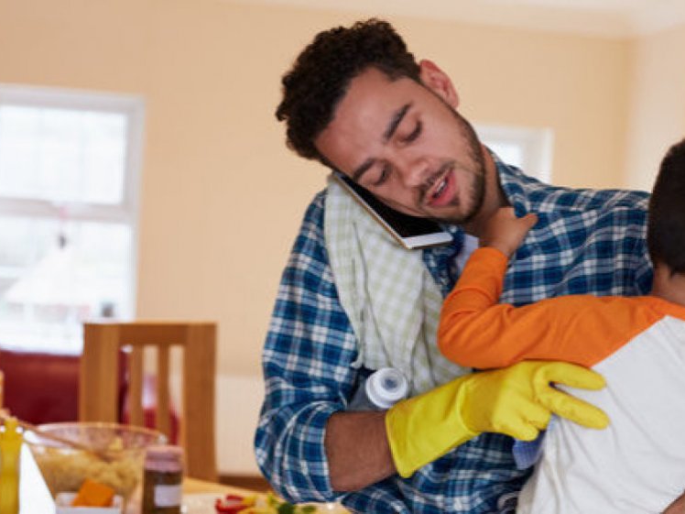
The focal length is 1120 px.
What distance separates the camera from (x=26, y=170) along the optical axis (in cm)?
598

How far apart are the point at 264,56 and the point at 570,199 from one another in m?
4.57

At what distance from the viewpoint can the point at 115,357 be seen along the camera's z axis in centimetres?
268

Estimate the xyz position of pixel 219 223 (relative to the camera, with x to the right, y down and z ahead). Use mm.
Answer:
(-646, -178, 5898)

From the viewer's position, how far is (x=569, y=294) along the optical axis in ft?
4.52

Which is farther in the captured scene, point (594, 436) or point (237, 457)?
point (237, 457)

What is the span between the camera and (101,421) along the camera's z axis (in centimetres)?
264

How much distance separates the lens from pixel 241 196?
5.91 meters

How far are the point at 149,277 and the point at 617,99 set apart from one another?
273cm

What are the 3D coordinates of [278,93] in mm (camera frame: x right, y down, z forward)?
(-331, -850, 5846)

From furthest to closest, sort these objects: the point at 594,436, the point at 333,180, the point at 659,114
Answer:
the point at 659,114, the point at 333,180, the point at 594,436

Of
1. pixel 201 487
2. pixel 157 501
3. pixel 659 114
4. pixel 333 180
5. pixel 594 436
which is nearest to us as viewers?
pixel 594 436

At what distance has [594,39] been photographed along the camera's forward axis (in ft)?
20.0

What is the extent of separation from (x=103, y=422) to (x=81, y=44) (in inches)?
141

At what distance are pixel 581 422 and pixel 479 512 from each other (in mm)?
264

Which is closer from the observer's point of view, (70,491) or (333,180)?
(333,180)

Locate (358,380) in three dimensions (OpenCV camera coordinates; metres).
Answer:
(0.02, 0.16, 1.45)

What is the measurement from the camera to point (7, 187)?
19.7 feet

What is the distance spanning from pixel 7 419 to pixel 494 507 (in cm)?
96

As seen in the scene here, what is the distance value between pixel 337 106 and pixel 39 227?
4.80 meters

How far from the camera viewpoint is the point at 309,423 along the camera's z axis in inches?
52.3

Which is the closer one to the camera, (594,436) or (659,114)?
(594,436)

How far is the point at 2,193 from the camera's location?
5987mm
